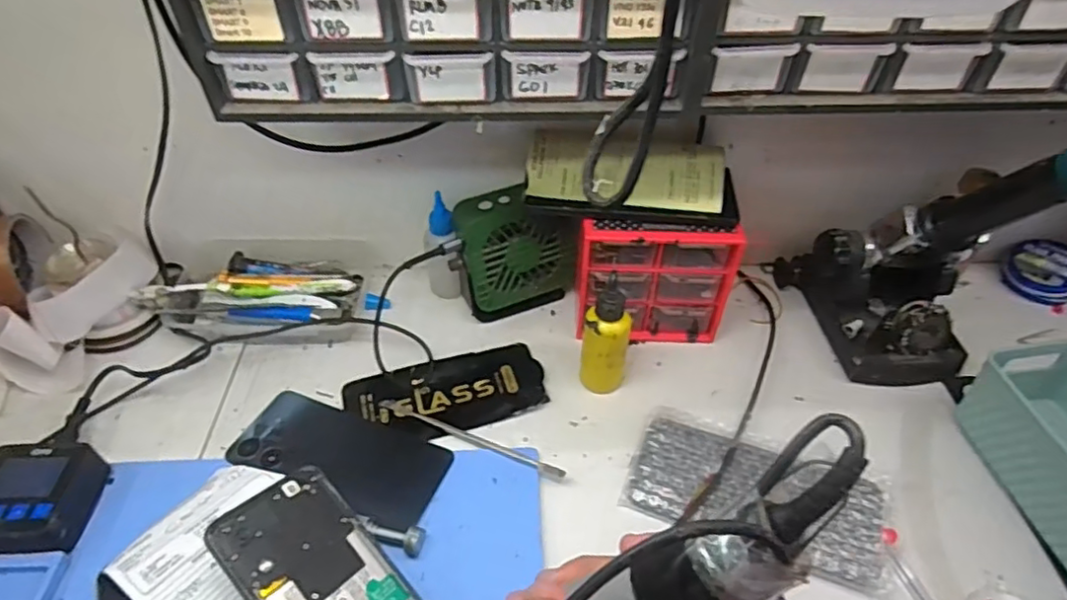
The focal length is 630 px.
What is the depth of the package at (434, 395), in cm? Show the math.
Edge pixels: (345, 411), (540, 364)
Actual size ≈ 16.7 cm
Size in the image = √((540 - 345)² + (411 - 364)²) = 201 px
Depth = focal length · actual size / size in the image = 630 · 16.7 / 201 = 52.3 cm
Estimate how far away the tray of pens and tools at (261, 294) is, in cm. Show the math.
Edge pixels: (140, 307), (360, 275)
Actual size ≈ 20.0 cm
Size in the image = √((360 - 140)² + (307 - 275)²) = 222 px
Depth = focal length · actual size / size in the image = 630 · 20.0 / 222 = 56.8 cm
